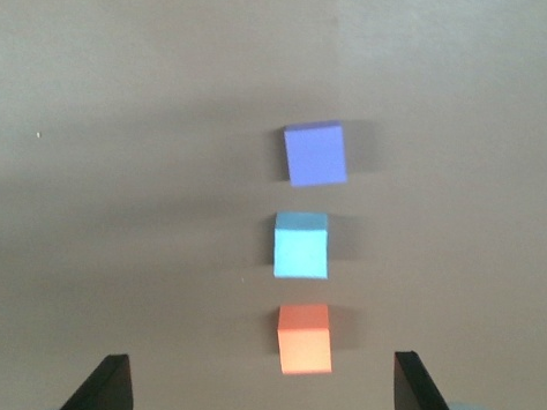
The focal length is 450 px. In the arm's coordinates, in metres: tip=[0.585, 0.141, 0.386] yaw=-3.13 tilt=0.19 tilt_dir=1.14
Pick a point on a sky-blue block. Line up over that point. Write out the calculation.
Sky-blue block: at (301, 232)
Going straight down, the gripper lands at: (304, 165)
Error right in the image ≈ -0.003 m
Error up in the image ≈ -0.076 m
Image right, in the arm's axes = (cos(yaw), sin(yaw)) = (cos(-3.13), sin(-3.13)) = (-1.000, -0.012)
Image up, in the arm's axes = (-sin(yaw), cos(yaw)) = (0.012, -1.000)
Move = error right · image right + error up · image up = -0.003 · (-1.000, -0.012) + (-0.076) · (0.012, -1.000) = (0.002, 0.076) m
Target = tip + move = (0.585, 0.141) + (0.002, 0.076) = (0.587, 0.217) m
Length of the move = √(0.002² + 0.076²) = 0.076 m
Lined up before the move (within 0.02 m)? 0.076 ≥ 0.02, so no
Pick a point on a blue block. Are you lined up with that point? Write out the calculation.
Blue block: at (316, 161)
Going straight down, the gripper lands at: (304, 165)
Error right in the image ≈ 0.014 m
Error up in the image ≈ 0.005 m
Image right, in the arm's axes = (cos(yaw), sin(yaw)) = (cos(-3.13), sin(-3.13)) = (-1.000, -0.012)
Image up, in the arm's axes = (-sin(yaw), cos(yaw)) = (0.012, -1.000)
Move = error right · image right + error up · image up = 0.014 · (-1.000, -0.012) + 0.005 · (0.012, -1.000) = (-0.014, -0.005) m
Target = tip + move = (0.585, 0.141) + (-0.014, -0.005) = (0.571, 0.136) m
Length of the move = √((-0.014)² + (-0.005)²) = 0.015 m
Lined up (within 0.02 m)? 0.015 < 0.02, so yes
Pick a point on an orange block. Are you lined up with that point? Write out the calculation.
Orange block: at (304, 333)
Going straight down, the gripper lands at: (304, 165)
Error right in the image ≈ -0.001 m
Error up in the image ≈ -0.210 m
Image right, in the arm's axes = (cos(yaw), sin(yaw)) = (cos(-3.13), sin(-3.13)) = (-1.000, -0.012)
Image up, in the arm's axes = (-sin(yaw), cos(yaw)) = (0.012, -1.000)
Move = error right · image right + error up · image up = -0.001 · (-1.000, -0.012) + (-0.210) · (0.012, -1.000) = (-0.002, 0.210) m
Target = tip + move = (0.585, 0.141) + (-0.002, 0.210) = (0.583, 0.351) m
Length of the move = √((-0.002)² + 0.210²) = 0.210 m
Lined up (within 0.02 m)? 0.210 ≥ 0.02, so no
